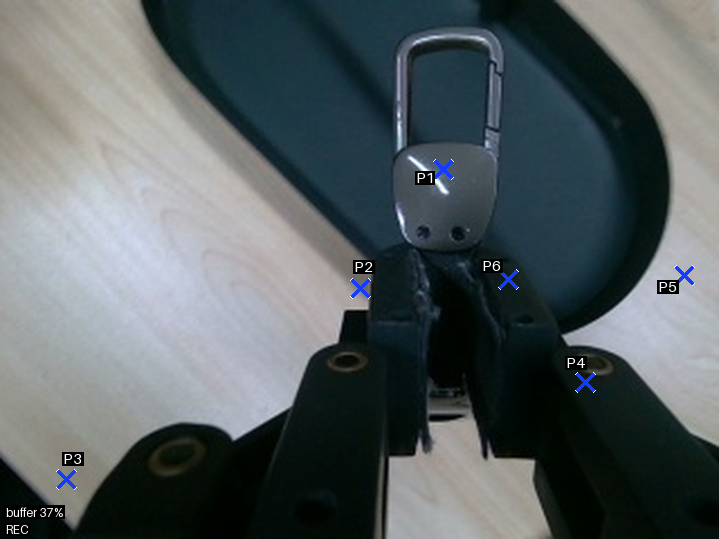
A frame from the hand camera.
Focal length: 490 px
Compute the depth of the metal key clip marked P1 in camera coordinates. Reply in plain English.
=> 105 mm.
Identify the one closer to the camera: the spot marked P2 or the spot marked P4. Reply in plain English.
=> The spot marked P4.
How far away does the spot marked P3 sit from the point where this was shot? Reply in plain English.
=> The spot marked P3 sits about 252 mm away.
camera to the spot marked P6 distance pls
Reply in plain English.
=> Approximately 90 mm.
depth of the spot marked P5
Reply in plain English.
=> Roughly 252 mm from the viewpoint.
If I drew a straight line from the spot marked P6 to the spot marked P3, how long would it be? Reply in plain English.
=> Around 256 mm.
